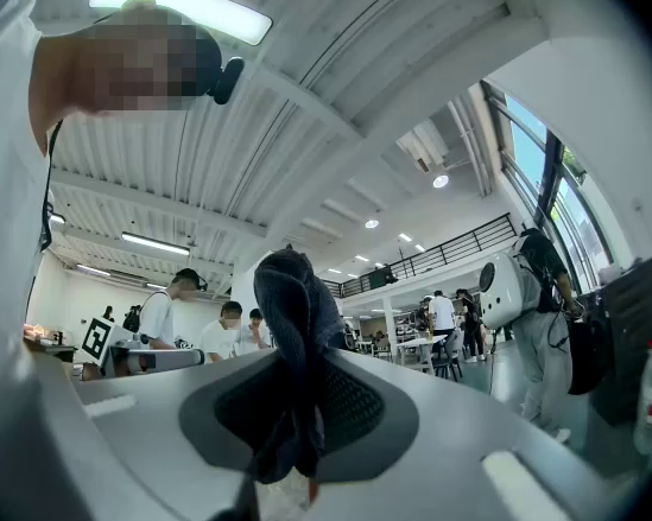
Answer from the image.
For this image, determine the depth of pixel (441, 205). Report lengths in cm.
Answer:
approximately 606.6cm
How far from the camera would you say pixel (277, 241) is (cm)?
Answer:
approximately 270.4cm
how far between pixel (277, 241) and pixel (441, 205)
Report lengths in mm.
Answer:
approximately 6310mm
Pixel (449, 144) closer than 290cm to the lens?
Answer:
no
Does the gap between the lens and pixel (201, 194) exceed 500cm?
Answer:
no
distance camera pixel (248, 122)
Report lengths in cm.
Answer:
approximately 129.7cm
